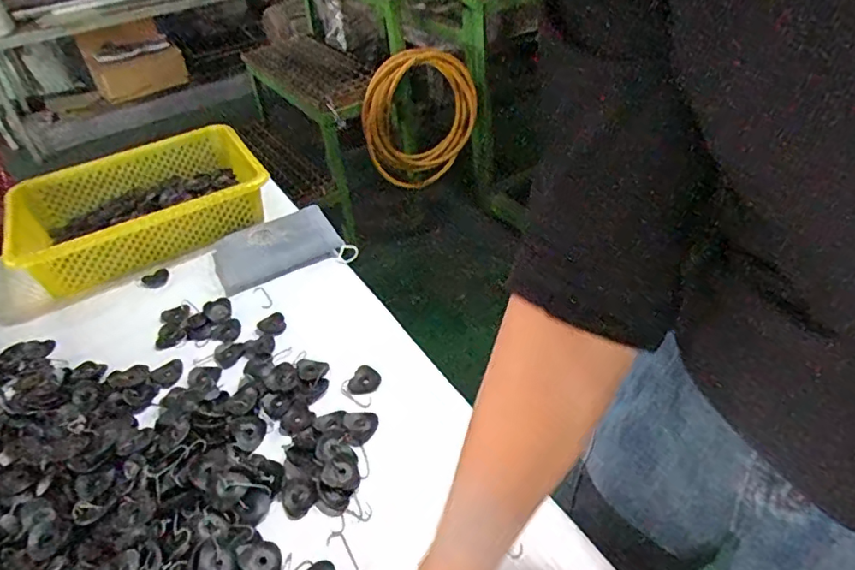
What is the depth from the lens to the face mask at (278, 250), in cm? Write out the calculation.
Edges: (214, 270), (332, 225)
True size across the view ~ 18.1 cm
Size in the image = sqrt((332 - 214)**2 + (270 - 225)**2) = 126 px
Focal length ~ 560 px
Depth = focal length * true size / size in the image = 560 * 18.1 / 126 = 80.4 cm
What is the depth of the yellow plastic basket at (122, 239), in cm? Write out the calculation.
Edges: (1, 256), (270, 175)
True size across the view ~ 44.4 cm
Size in the image = sqrt((270 - 1)**2 + (256 - 175)**2) = 281 px
Depth = focal length * true size / size in the image = 560 * 44.4 / 281 = 88.5 cm
